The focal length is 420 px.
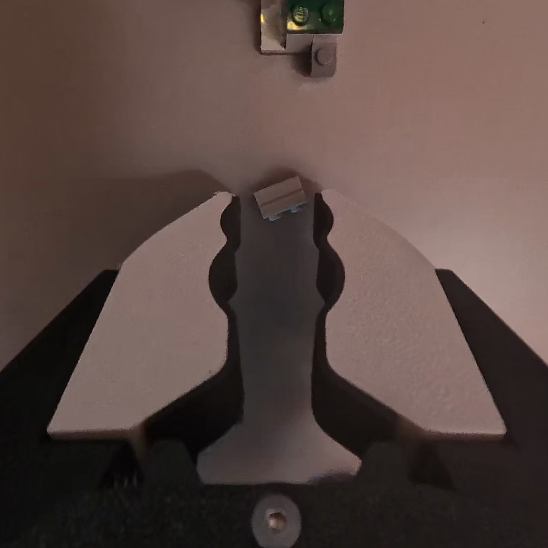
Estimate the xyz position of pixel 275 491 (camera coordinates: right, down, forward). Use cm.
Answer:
(0.0, 2.6, 5.6)

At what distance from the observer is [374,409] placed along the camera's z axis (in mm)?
69

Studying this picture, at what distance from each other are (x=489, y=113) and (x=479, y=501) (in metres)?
0.127

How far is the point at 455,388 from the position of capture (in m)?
0.072

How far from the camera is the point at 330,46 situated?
0.125 metres

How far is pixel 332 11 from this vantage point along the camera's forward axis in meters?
0.109

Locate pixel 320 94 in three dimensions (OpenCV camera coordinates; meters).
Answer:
(0.016, -0.063, 0.139)

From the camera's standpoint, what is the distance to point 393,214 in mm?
149

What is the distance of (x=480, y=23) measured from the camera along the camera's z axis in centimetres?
13.2

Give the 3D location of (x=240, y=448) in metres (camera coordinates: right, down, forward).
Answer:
(-0.012, 0.065, 0.172)

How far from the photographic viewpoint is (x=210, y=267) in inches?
3.76

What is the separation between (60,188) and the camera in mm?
148

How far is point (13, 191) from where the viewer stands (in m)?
0.149
